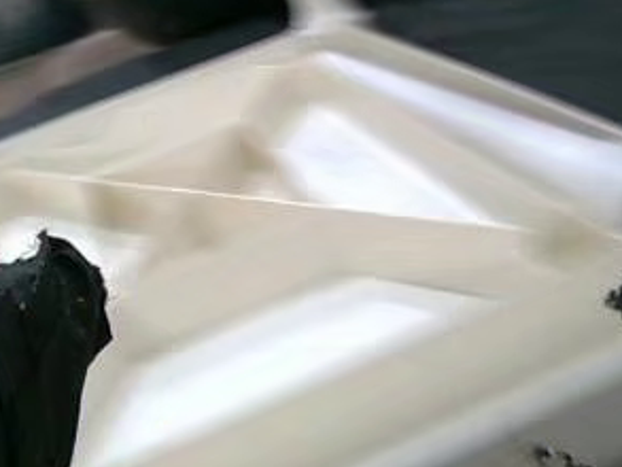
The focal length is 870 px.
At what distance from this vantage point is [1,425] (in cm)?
7.7

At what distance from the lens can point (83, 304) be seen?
102mm

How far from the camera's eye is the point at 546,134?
398 mm

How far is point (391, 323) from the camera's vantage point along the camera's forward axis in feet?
1.14

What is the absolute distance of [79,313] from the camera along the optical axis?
101 millimetres

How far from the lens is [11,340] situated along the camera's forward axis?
8.2cm

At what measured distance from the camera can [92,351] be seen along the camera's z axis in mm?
105

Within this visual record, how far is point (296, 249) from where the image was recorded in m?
0.39
